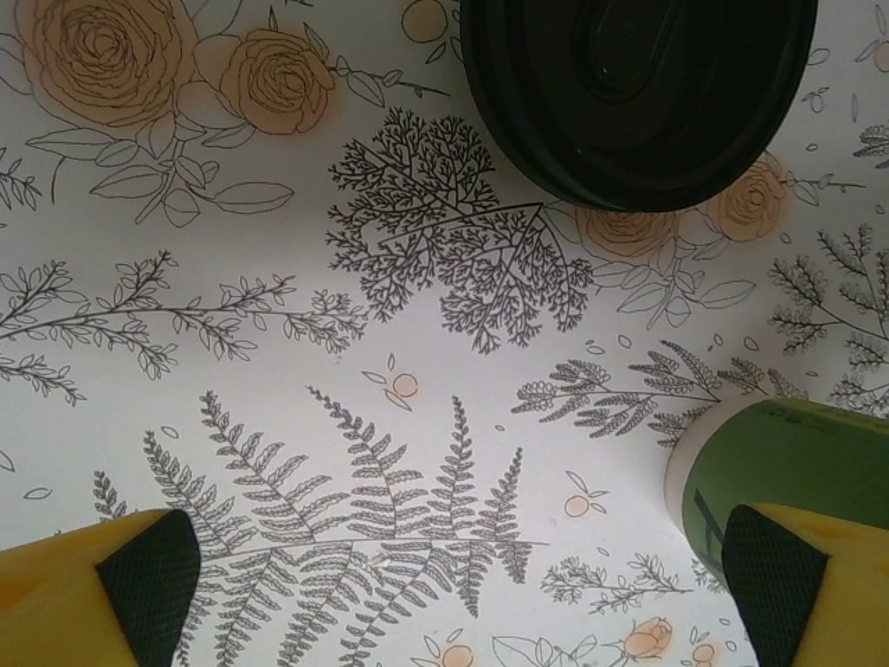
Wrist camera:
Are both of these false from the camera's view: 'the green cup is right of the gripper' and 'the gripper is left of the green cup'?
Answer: No.
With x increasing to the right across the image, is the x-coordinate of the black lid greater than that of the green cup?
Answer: No.
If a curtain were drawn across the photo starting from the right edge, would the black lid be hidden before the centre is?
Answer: Yes.
